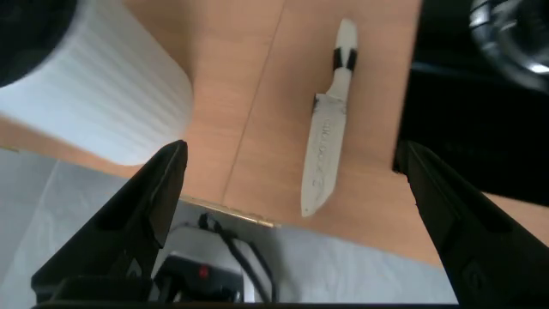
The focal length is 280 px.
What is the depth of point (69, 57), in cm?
20.9
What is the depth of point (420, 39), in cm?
40.1
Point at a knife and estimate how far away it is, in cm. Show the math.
Location: (328, 142)
Endpoints: (313, 213), (345, 19)
Span in pixels = √((345 - 313)² + (213 - 19)²) = 197 px
Real span ≈ 28.1 cm
Depth = focal length · real span / span in pixels = 280 · 28.1 / 197 = 39.9 cm
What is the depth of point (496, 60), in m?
0.379
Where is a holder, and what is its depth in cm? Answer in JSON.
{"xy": [103, 94], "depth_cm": 24.9}
